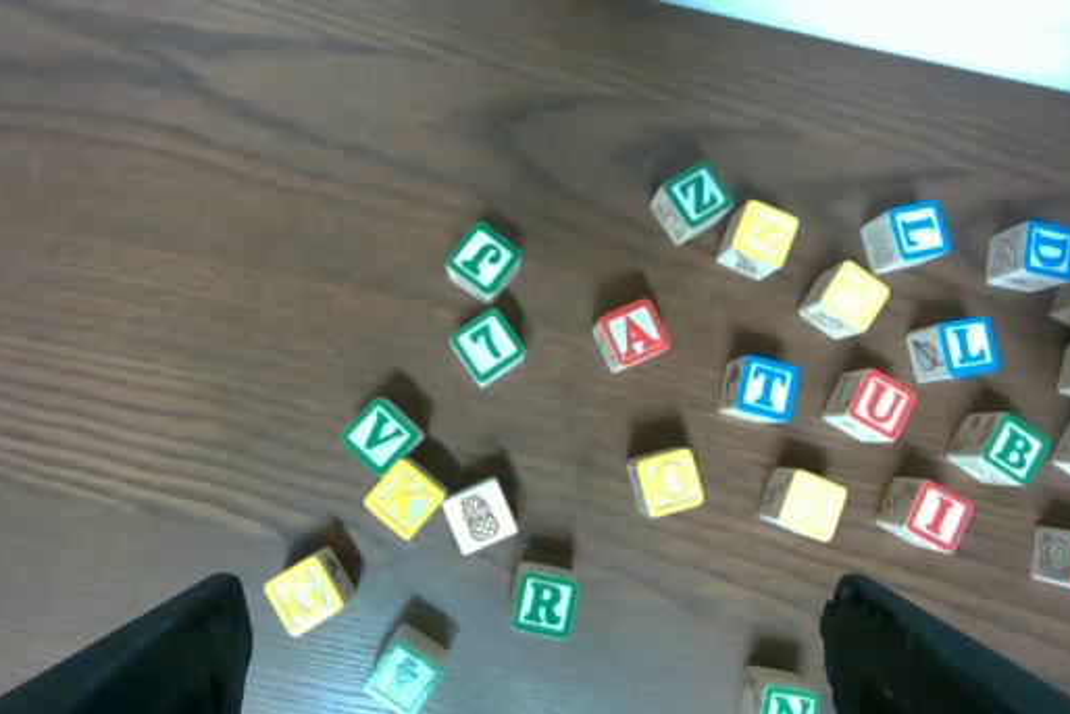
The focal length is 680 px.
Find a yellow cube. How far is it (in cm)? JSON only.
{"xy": [404, 500], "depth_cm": 34.2}
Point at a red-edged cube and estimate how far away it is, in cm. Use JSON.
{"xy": [631, 332], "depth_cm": 35.8}
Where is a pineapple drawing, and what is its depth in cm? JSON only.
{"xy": [481, 523], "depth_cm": 34.3}
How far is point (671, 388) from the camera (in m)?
0.386
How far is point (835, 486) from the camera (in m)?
0.355
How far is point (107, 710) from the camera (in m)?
0.066
